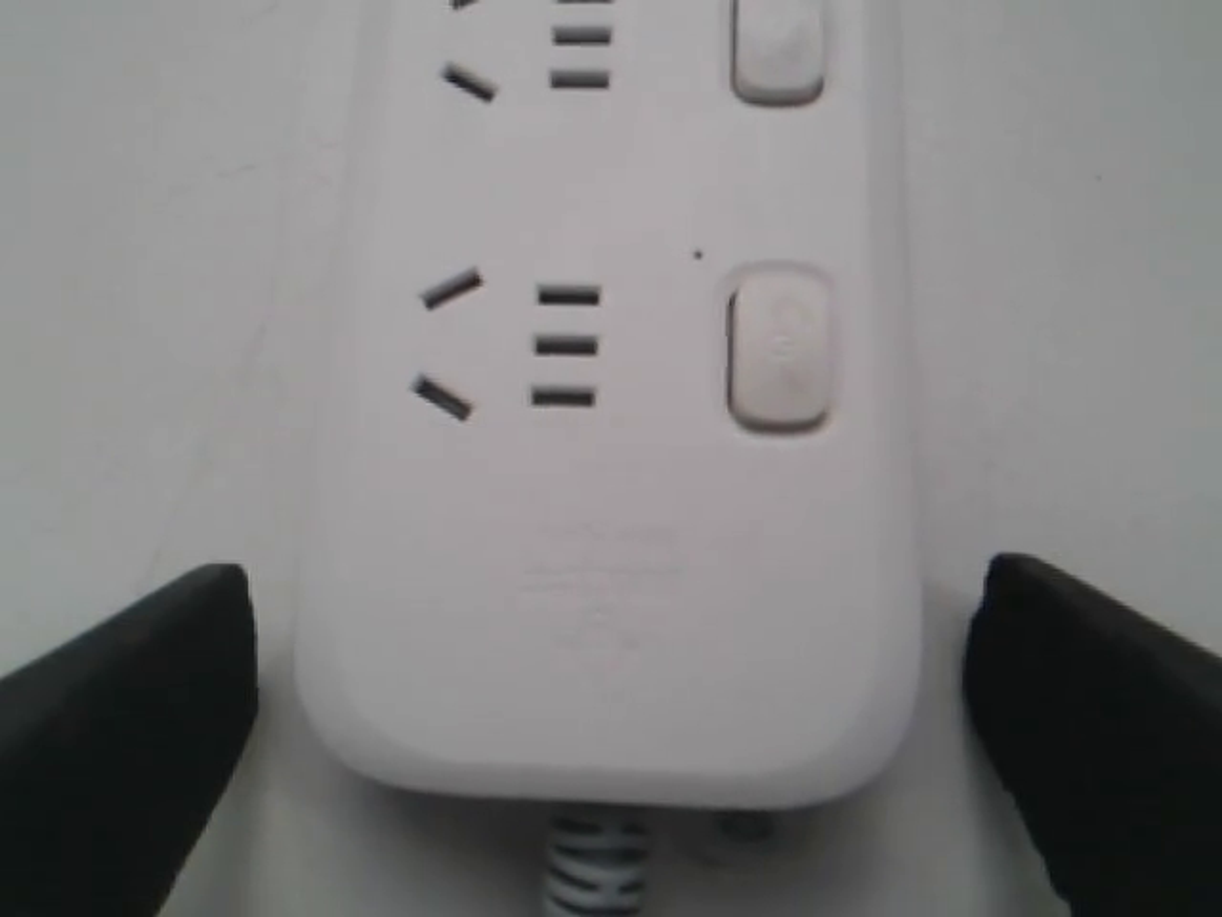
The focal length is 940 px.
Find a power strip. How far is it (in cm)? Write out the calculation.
Position in the image: (613, 562)
Edges: (329, 404), (902, 404)
Span in pixels = 902 - 329 = 573 px
True span ≈ 6.8 cm
Depth = focal length × true span / span in pixels = 940 × 6.8 / 573 = 11.2 cm
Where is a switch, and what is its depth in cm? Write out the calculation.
Position in the image: (778, 33)
Edges: (734, 52), (823, 52)
Span in pixels = 823 - 734 = 89 px
True span ≈ 1.1 cm
Depth = focal length × true span / span in pixels = 940 × 1.1 / 89 = 11.6 cm
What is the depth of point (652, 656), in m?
0.102
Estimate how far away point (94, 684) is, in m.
0.089
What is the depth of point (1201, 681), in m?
0.086
